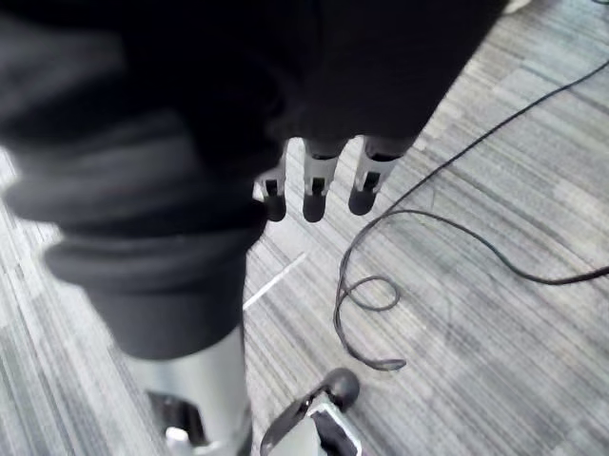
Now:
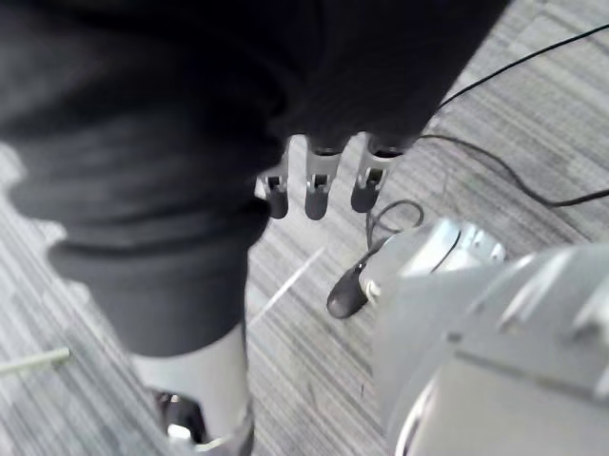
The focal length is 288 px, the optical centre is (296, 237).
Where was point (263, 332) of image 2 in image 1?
hidden
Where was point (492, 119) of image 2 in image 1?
[478, 145]
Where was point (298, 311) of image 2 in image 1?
[270, 320]
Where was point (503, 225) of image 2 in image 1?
[494, 242]
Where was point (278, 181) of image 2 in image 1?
on the gripper
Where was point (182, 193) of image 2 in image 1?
on the gripper
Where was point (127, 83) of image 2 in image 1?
on the gripper
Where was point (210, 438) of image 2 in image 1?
on the gripper
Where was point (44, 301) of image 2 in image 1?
out of view
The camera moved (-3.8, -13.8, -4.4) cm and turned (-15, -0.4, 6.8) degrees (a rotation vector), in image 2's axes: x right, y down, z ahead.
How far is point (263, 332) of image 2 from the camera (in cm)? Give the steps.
In image 1: hidden, so can't triangulate
Depth by eye ≈ 61.4 cm
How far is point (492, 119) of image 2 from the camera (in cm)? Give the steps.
In image 1: (478, 145)
Lens distortion: small
Corrected for the turn = (478, 145) rotated by (15, 0.4, -6.8) degrees = (489, 26)
Parallax in y = 26 - 119 = -93 px
Pixels from centre = 26 - 237 = -211 px
Depth = (focal length · move down - pixels from centre · move ahead) / parallax = (288 · (-13.8) - (-211) · (-4.4)) / (-93) = (-3974.4 - 928.4) / (-93) = -4902.8 / (-93) = 52.7 cm
